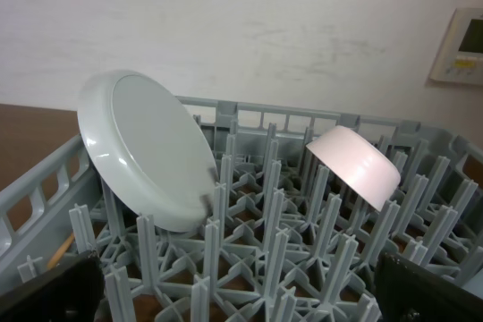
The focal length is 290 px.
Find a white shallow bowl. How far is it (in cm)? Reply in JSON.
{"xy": [149, 147], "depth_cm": 26.5}
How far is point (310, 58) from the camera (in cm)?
56.6
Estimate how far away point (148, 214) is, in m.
0.241
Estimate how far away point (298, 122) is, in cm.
61.5
